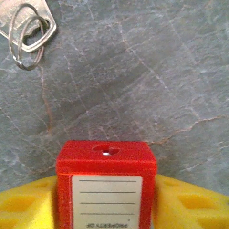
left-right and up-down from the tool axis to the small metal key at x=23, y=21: left by 34mm, up by 73mm
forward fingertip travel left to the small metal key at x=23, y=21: 16mm
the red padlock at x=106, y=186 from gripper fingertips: 22mm
